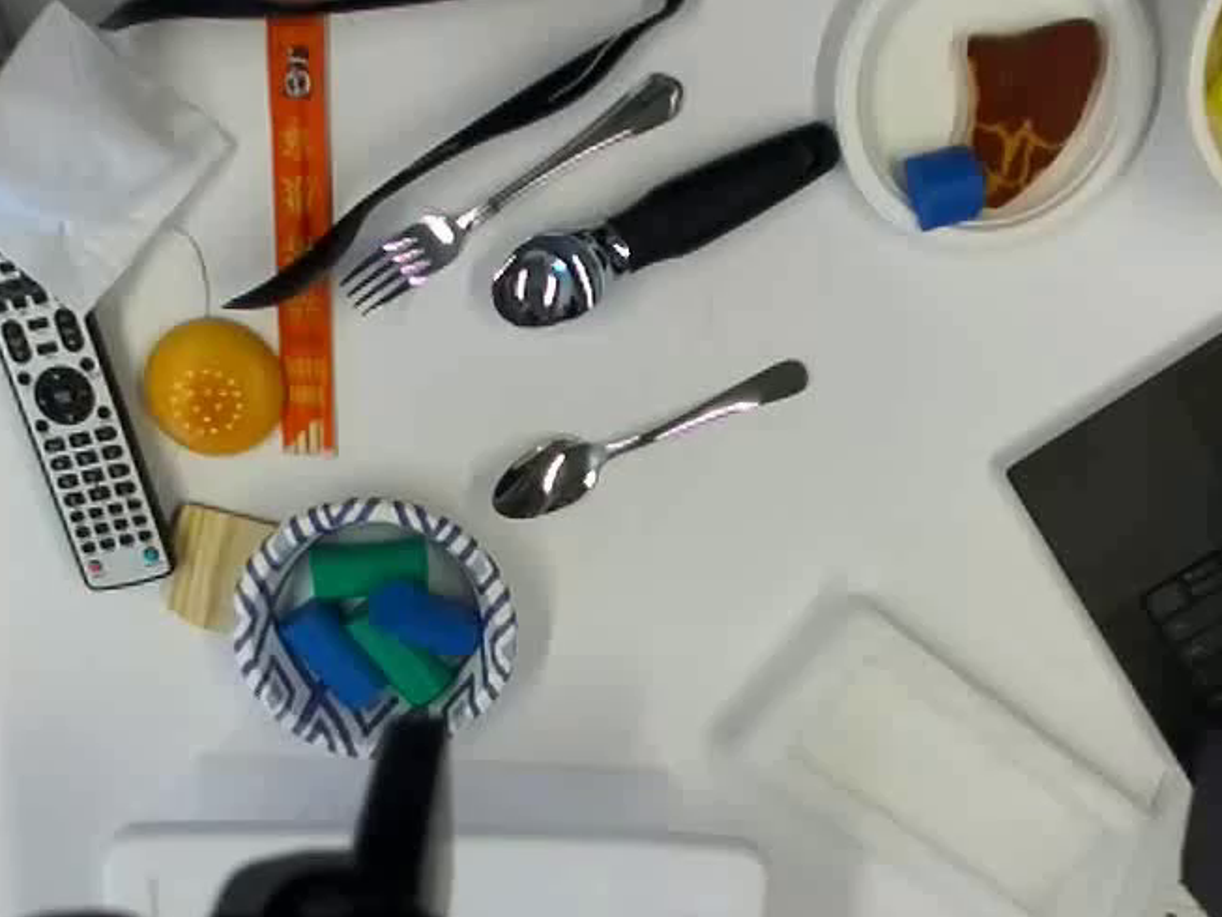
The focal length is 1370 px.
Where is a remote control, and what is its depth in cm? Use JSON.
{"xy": [62, 395], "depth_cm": 69.3}
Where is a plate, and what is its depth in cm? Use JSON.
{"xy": [910, 68], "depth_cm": 65.9}
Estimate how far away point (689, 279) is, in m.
0.701
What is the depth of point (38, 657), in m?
0.775
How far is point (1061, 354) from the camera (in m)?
0.717
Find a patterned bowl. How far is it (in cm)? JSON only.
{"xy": [259, 637], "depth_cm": 75.6}
